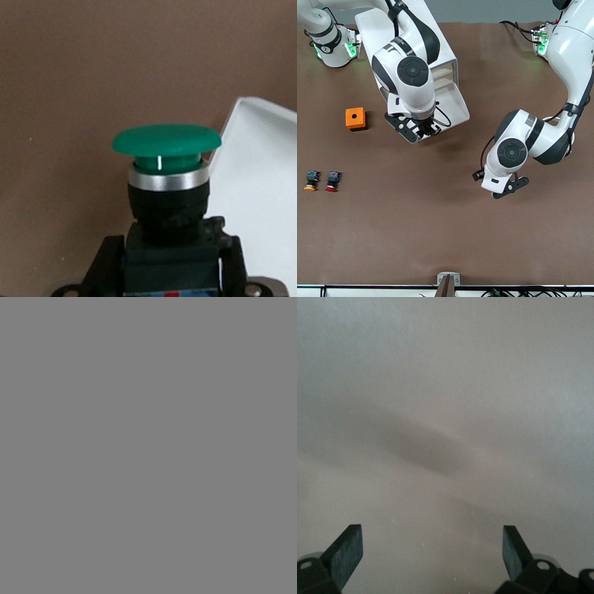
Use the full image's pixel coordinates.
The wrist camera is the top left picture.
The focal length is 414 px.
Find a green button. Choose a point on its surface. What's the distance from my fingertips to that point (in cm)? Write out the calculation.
Where the fingertips would meet: at (171, 256), depth ≈ 16.4 cm
Green button: at (166, 142), depth ≈ 13.7 cm
Forward = object depth − fingertip depth = 13.7 − 16.4 = -2.7 cm
Right of the fingertips ≈ 0.0 cm
Down from the fingertips ≈ -4.8 cm
Total distance = √(forward² + right² + down²) = √((-2.7)² + 0.0² + (-4.8)²) = 5.5 cm
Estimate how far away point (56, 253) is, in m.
0.361
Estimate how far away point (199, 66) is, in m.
0.345
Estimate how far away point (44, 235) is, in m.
0.358
